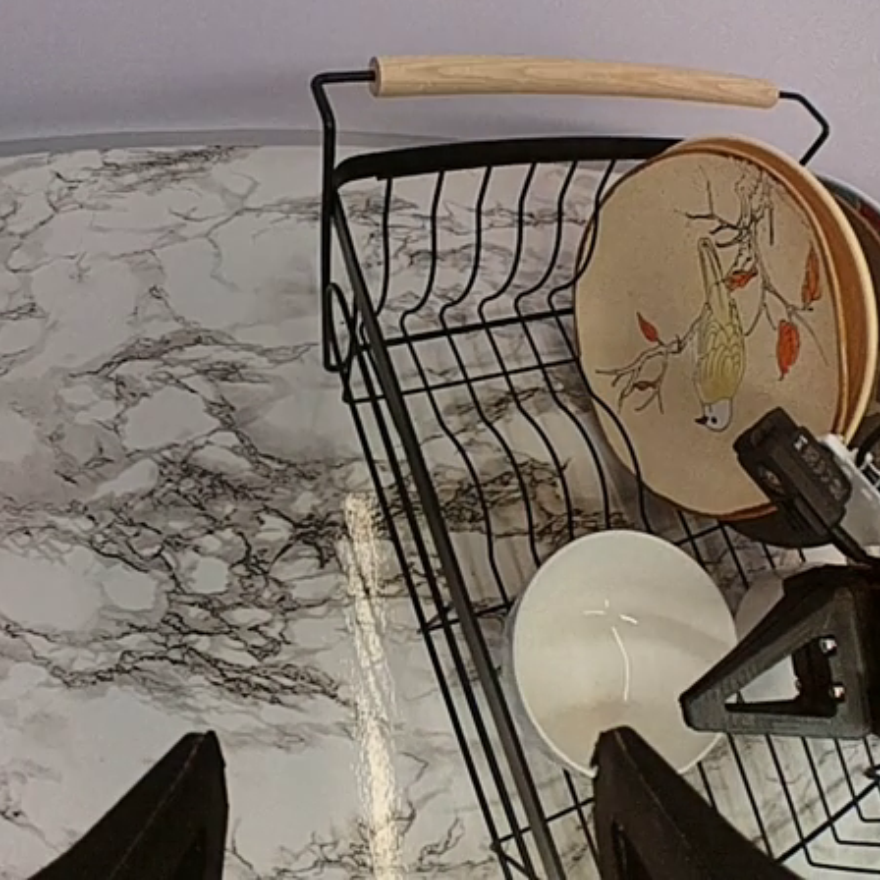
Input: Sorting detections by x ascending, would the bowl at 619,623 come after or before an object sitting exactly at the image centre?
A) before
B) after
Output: B) after
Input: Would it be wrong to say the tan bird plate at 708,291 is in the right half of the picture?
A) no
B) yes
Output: A) no
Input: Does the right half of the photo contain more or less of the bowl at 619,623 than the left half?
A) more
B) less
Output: A) more
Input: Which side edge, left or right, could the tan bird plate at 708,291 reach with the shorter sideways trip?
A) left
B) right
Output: B) right
